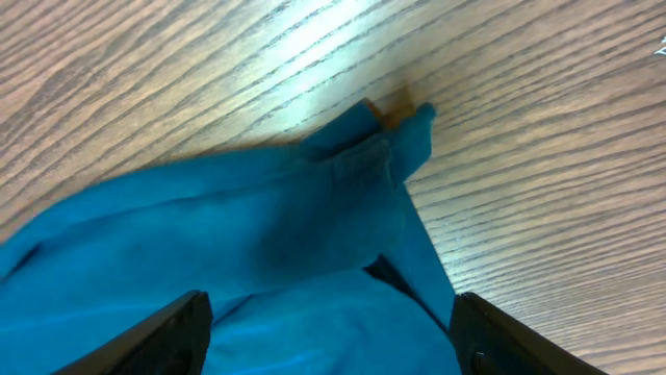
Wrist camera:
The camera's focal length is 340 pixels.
<question>How much reach is still needed along the approach axis to get level with the blue cloth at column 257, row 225, in millimetres? A rough figure will do. Leave out the unit.</question>
<answer>101</answer>
<question>Which direction and how far sideways to align the fingertips with the blue cloth, in millimetres? A rough figure will do.</question>
<answer>44 to the left</answer>
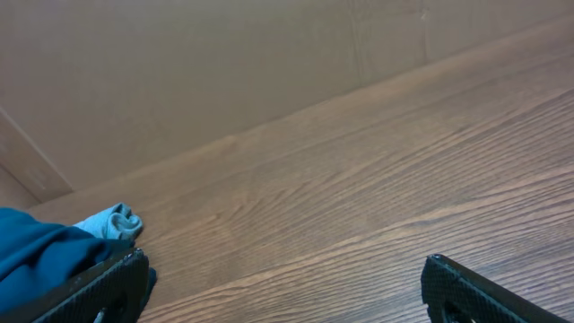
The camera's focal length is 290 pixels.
<question>How much reach is still needed along the approach axis to get level with the blue cloth at column 48, row 250, in millimetres? A rough figure will do. Leave out the unit.</question>
<answer>131</answer>
<question>Which direction and how far sideways to align the fingertips with the blue cloth at column 48, row 250, in millimetres? A rough figure will do.</question>
<answer>220 to the left</answer>
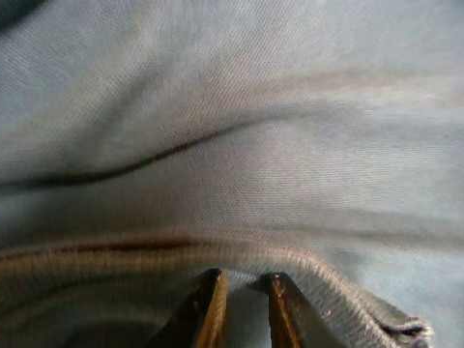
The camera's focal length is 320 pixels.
<question>How much reach is still needed along the approach axis to get level with the fabric at column 342, row 121, in millimetres? A rough figure will do. Leave out the unit.</question>
<answer>53</answer>
<question>Which direction and how far sideways to align the fingertips with the fabric at column 342, row 121, in millimetres? A rough figure will do.</question>
<answer>38 to the right</answer>
